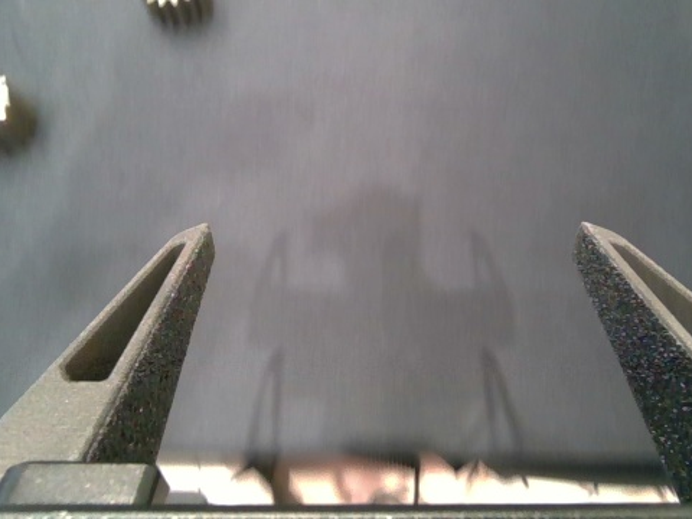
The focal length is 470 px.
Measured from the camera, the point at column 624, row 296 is 10.0 centimetres away.
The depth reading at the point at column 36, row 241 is 25.0 centimetres.
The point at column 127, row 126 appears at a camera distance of 27.5 centimetres.
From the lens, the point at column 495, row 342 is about 23.4 centimetres away.
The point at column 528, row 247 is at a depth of 25.1 centimetres.
